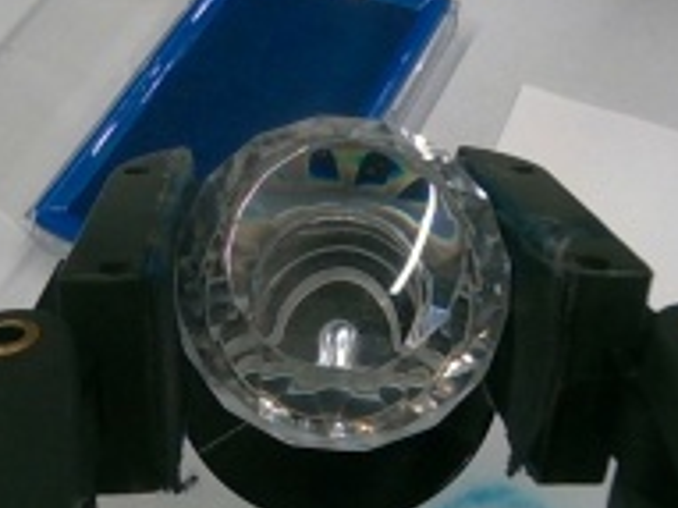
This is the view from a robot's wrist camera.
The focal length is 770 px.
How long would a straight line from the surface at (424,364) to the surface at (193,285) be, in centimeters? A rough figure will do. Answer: 3
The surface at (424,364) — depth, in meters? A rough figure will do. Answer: 0.09
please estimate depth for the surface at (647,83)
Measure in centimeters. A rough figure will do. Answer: 26
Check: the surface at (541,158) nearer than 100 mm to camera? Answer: No
